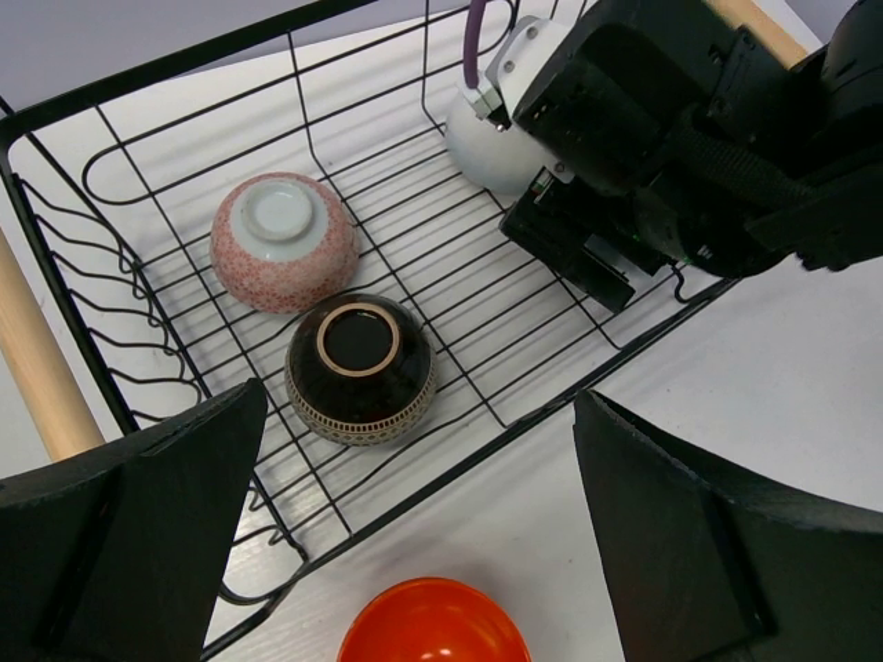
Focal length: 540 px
Left/right direction to push the pink bowl @ [283, 242] to the rack @ [138, 80]: left.
Left/right direction to push the rack @ [138, 80] to the dark bowl @ [360, 368]: right.
The vertical direction in the picture that takes the pink bowl @ [283, 242] to the dark bowl @ [360, 368] is down.
the on-screen vertical direction for getting the rack @ [138, 80] to the pink bowl @ [283, 242] is down
